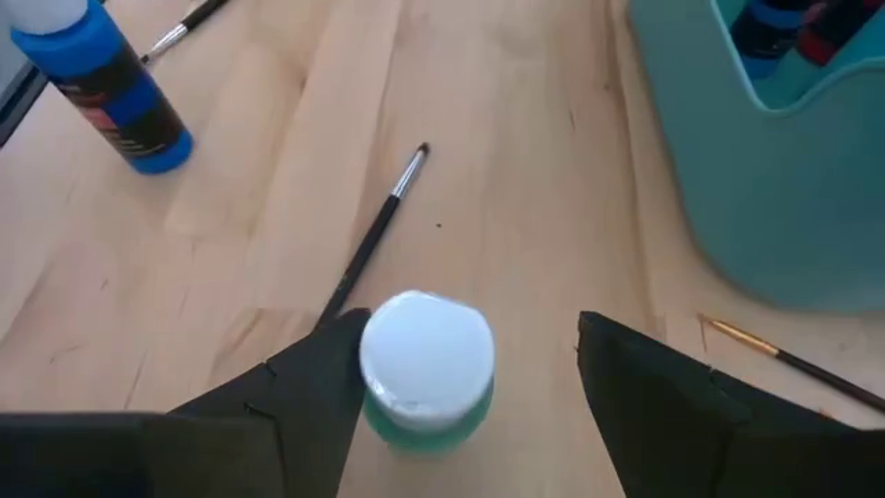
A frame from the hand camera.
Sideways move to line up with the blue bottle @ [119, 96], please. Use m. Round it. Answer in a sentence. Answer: The lateral move that lines the hand up with the blue bottle @ [119, 96] is 0.15 m to the left.
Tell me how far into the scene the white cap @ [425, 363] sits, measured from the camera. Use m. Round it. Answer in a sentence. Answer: The white cap @ [425, 363] has a depth from the camera of 0.09 m.
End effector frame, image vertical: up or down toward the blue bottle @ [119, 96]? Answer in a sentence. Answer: In my own camera frame, to point at the blue bottle @ [119, 96] I have to go up.
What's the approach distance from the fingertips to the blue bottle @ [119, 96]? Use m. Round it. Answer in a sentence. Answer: To be level with the blue bottle @ [119, 96], the gripper must still advance 0.10 m.
